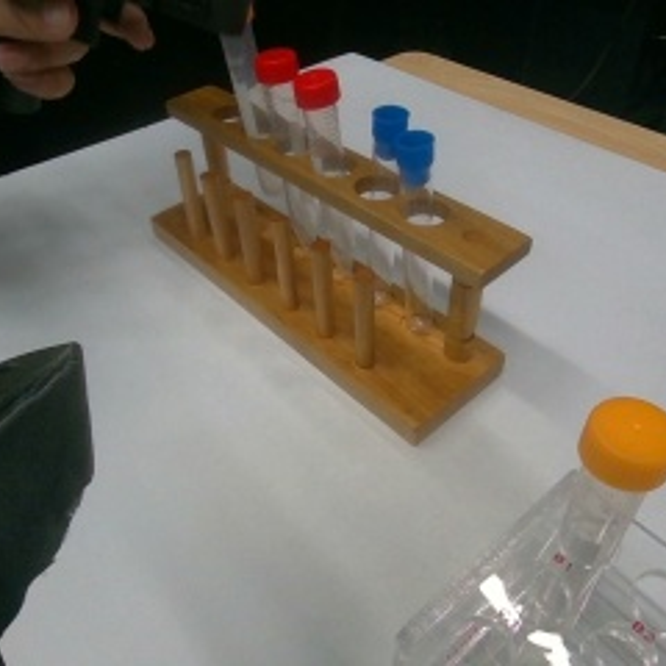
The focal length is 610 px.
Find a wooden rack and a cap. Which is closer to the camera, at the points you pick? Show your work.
Wooden rack: pixel (414, 376), depth ≈ 29.6 cm
Cap: pixel (631, 437), depth ≈ 13.9 cm
Compare the depths: 13.9 < 29.6
Answer: cap
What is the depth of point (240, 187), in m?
0.42
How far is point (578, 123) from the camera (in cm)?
55.1
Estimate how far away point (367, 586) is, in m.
0.24
